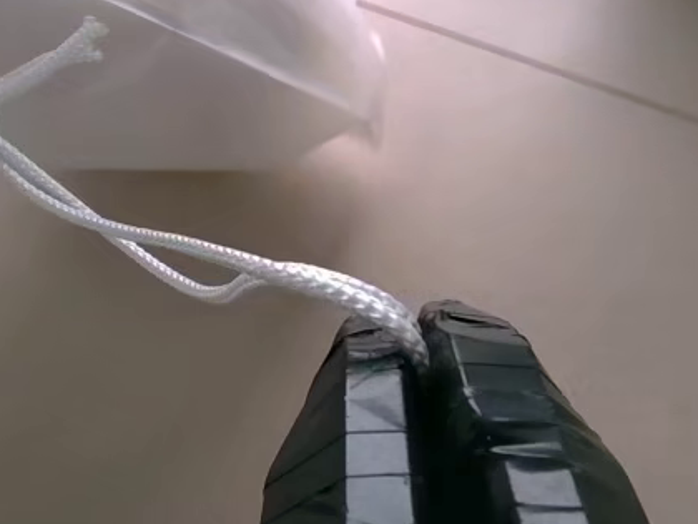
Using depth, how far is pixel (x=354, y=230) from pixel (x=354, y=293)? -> 14.4 cm
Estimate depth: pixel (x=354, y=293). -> 8.2 cm
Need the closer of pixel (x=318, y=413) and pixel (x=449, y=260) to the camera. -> pixel (x=318, y=413)
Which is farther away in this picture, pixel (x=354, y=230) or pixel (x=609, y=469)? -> pixel (x=354, y=230)
